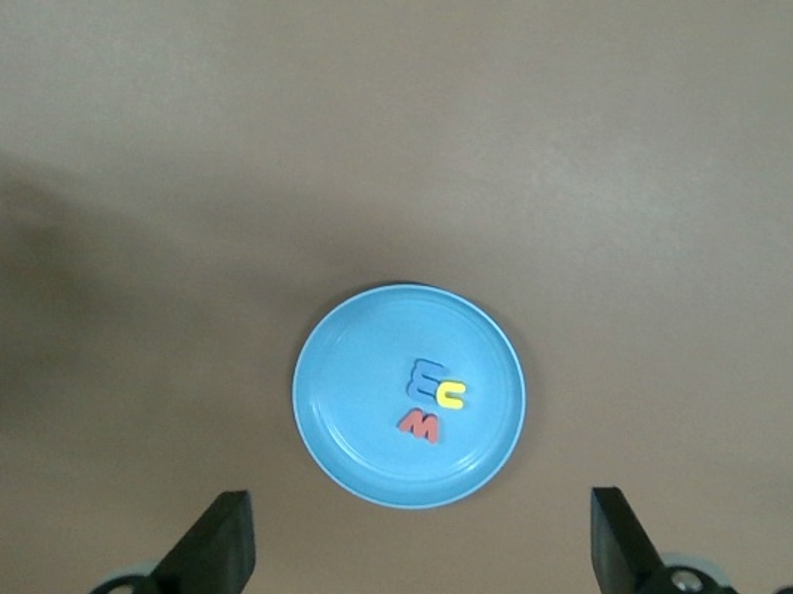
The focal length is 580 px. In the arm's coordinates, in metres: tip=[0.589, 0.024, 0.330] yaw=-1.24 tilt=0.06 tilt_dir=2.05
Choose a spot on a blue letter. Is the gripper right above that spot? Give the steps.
Blue letter: at (421, 387)
Where the gripper would land: (468, 311)
Error right in the picture ≈ -0.041 m
Error up in the picture ≈ -0.068 m
Picture right, in the arm's axes = (cos(yaw), sin(yaw)) = (cos(-1.24), sin(-1.24)) = (0.325, -0.946)
Picture up, in the arm's axes = (-sin(yaw), cos(yaw)) = (0.946, 0.325)
Move = error right × picture right + error up × picture up = -0.041 × (0.325, -0.946) + (-0.068) × (0.946, 0.325) = (-0.078, 0.017) m
New position = tip + move = (0.589, 0.024) + (-0.078, 0.017) = (0.511, 0.041) m
Length of the move = √((-0.078)² + 0.017²) = 0.080 m
Lined up (within 0.02 m)? 0.080 ≥ 0.02, so no
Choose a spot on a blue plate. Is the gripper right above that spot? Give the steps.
Blue plate: at (347, 405)
Where the gripper would land: (468, 311)
Error right in the picture ≈ -0.107 m
Error up in the picture ≈ -0.085 m
Picture right, in the arm's axes = (cos(yaw), sin(yaw)) = (cos(-1.24), sin(-1.24)) = (0.325, -0.946)
Picture up, in the arm's axes = (-sin(yaw), cos(yaw)) = (0.946, 0.325)
Move = error right × picture right + error up × picture up = -0.107 × (0.325, -0.946) + (-0.085) × (0.946, 0.325) = (-0.115, 0.074) m
New position = tip + move = (0.589, 0.024) + (-0.115, 0.074) = (0.474, 0.098) m
Length of the move = √((-0.115)² + 0.074²) = 0.137 m
Lined up (within 0.02 m)? 0.137 ≥ 0.02, so no
